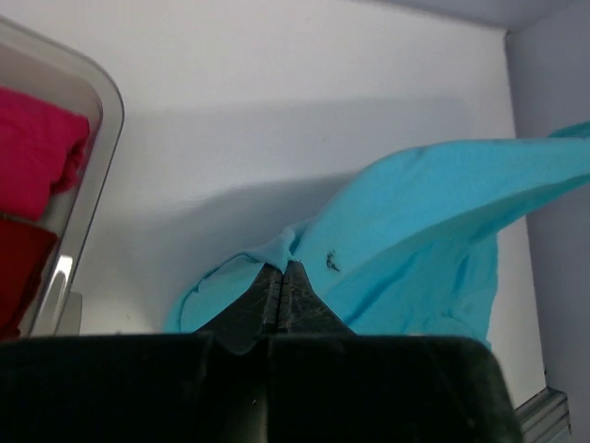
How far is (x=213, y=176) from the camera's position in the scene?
0.398m

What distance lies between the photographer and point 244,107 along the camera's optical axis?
0.418 m

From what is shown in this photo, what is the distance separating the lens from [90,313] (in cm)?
33.5

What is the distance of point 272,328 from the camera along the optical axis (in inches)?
3.21

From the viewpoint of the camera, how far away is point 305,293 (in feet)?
0.340

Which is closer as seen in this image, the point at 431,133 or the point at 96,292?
the point at 96,292

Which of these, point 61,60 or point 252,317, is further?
point 61,60

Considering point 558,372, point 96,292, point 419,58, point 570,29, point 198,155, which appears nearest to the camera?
point 96,292

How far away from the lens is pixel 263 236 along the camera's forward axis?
0.424m

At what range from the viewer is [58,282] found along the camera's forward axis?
0.252 metres

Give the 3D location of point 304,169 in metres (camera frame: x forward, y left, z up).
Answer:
(0.455, -0.012, 0.064)

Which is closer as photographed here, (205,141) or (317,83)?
(205,141)

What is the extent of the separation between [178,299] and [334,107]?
306mm

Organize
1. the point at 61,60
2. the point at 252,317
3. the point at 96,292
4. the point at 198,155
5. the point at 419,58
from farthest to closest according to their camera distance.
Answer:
the point at 419,58 → the point at 198,155 → the point at 96,292 → the point at 61,60 → the point at 252,317

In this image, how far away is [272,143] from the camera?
43.4cm

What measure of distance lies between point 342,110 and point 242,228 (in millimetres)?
212

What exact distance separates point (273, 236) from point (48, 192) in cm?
22.5

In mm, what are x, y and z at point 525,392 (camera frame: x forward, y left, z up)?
(678, -438, -325)

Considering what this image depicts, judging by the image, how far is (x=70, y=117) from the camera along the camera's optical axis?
11.46 inches

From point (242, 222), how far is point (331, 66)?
0.794 feet

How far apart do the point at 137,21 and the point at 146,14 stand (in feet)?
0.042

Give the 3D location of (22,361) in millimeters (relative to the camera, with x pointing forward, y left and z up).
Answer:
(33, 24, -13)

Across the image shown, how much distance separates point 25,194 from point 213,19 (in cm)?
26.4
